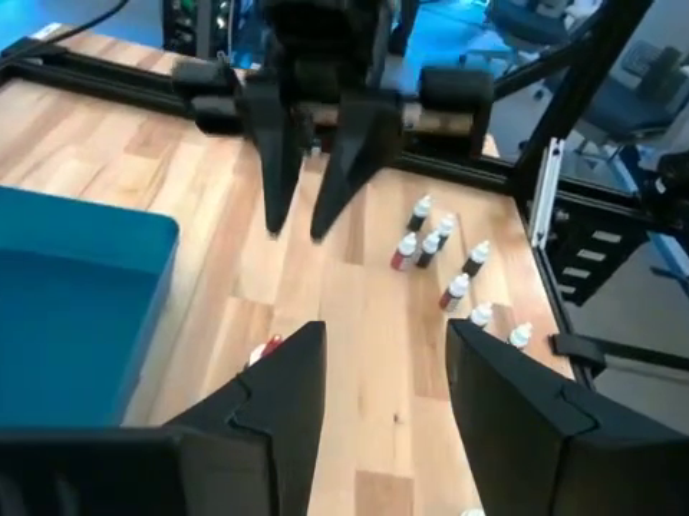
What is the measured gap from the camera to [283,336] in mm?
433

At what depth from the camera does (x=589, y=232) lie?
738mm

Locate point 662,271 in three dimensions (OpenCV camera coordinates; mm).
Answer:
(1560, 67, 2251)

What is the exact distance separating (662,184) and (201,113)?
28.56 inches

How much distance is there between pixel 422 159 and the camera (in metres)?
0.681

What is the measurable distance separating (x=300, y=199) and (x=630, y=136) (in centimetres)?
222.5

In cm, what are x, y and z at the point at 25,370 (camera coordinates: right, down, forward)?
(-24.5, 8.6, 35.4)

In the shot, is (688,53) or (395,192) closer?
(395,192)

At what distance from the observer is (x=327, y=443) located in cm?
37.0

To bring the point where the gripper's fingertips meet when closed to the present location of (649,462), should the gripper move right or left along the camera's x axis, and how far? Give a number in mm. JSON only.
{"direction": "right", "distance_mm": 18}

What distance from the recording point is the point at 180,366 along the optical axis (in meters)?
0.387

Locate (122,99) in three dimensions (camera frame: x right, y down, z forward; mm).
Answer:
(-303, -217, 635)

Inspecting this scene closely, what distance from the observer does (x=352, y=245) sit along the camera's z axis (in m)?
0.543

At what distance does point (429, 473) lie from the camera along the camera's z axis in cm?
37.2

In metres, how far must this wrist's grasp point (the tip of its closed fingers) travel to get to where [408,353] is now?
0.355

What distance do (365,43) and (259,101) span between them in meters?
0.066

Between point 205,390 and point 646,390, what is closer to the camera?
point 205,390

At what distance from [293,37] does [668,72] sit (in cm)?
268.4

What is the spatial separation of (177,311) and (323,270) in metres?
0.157

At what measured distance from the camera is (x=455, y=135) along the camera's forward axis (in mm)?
264

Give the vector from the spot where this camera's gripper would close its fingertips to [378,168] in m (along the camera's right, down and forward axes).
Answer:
(0.010, -0.074, 0.173)

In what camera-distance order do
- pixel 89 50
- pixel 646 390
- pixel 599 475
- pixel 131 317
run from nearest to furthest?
pixel 599 475
pixel 131 317
pixel 89 50
pixel 646 390

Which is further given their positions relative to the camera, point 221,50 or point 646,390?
point 221,50

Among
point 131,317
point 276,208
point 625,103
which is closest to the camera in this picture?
point 276,208

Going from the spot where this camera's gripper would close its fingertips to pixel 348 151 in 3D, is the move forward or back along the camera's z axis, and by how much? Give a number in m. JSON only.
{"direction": "forward", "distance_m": 0.141}

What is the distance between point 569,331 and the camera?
526 millimetres

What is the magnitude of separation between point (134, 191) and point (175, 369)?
0.236m
